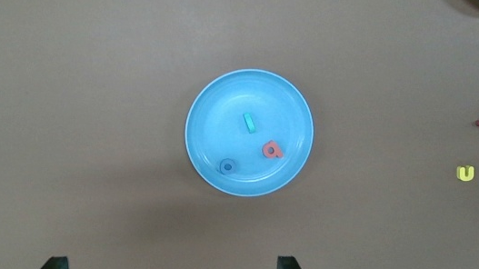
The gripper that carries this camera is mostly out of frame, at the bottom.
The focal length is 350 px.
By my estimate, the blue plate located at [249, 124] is 21.7 inches from the camera.
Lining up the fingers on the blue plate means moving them 3.6 inches right and 1.5 inches up.
